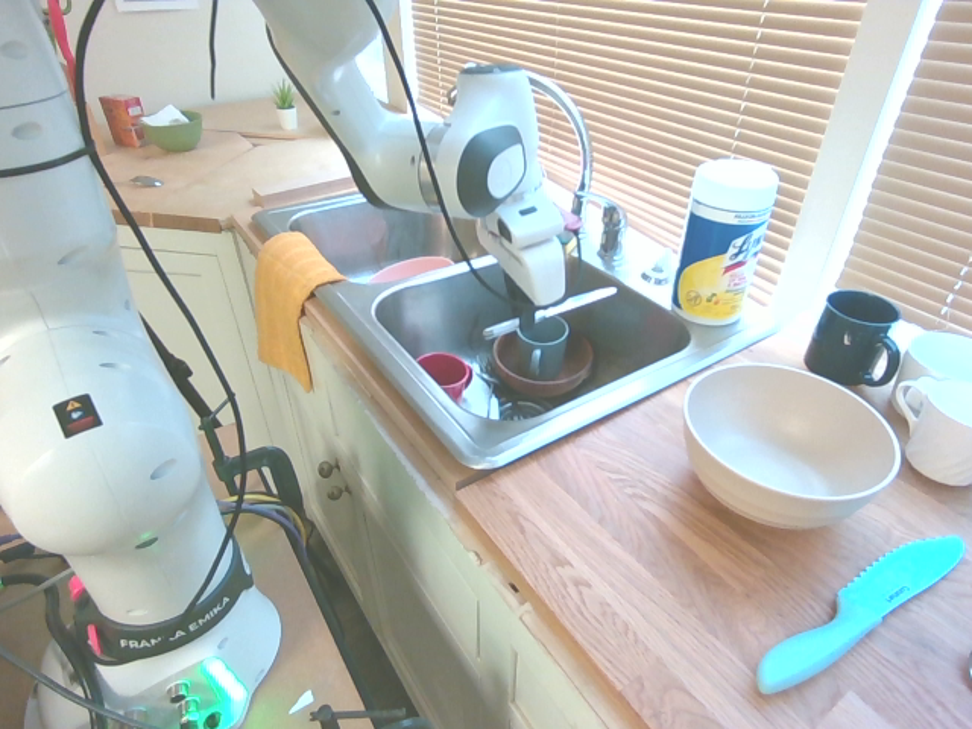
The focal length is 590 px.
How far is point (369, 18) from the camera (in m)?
0.422
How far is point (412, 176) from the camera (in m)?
0.602
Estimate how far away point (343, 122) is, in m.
0.573
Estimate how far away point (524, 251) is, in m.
0.679
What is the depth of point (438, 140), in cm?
58.5
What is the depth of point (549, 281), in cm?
69.5
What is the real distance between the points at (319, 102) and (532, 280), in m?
0.289
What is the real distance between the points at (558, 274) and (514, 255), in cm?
7.2
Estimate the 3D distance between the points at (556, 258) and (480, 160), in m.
0.160
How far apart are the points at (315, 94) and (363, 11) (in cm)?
13.9
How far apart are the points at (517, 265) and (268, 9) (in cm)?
38.8
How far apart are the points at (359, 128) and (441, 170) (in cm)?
9.4
